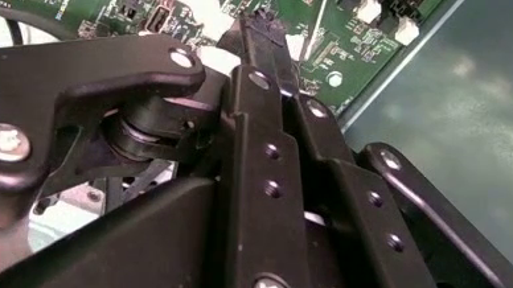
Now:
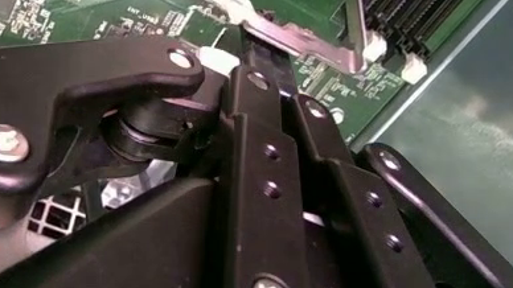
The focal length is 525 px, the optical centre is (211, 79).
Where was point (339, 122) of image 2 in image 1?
[338, 84]
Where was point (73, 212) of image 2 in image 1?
hidden
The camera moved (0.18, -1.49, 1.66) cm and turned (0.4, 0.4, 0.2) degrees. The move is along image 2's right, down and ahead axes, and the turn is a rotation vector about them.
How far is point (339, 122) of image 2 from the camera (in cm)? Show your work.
Match in image 1: (338, 84)
Lens distortion: small
Corrected for the turn = (338, 84) rotated by (-0.4, -0.4, -0.2) degrees = (334, 87)
Shift in y = 87 - 122 = -35 px
Pixels from centre = 87 - 79 = 8 px
Depth = (focal length · move down - pixels from centre · move ahead) / shift = (525 · (-1.49) - 8 · 1.66) / (-35) = (-782.25 - 13.28) / (-35) = -795.53 / (-35) = 22.7 cm
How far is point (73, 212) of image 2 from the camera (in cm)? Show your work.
Match in image 1: hidden, so can't triangulate
Depth by eye ≈ 23.6 cm
